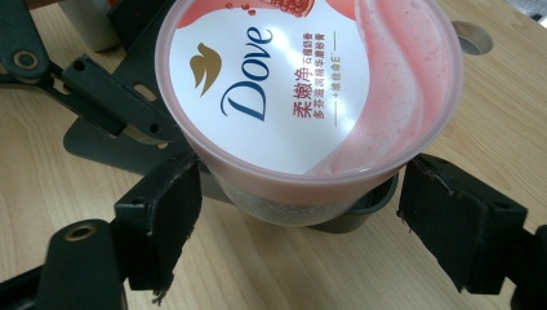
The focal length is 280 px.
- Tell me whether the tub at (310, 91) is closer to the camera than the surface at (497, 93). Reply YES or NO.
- YES
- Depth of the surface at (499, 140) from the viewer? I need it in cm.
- 21.6 cm
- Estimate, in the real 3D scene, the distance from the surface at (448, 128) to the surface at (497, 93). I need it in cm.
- 6.6 cm
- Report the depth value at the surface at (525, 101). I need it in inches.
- 9.3 in
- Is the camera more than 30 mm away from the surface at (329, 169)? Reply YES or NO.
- YES
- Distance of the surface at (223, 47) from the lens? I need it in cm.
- 8.5 cm
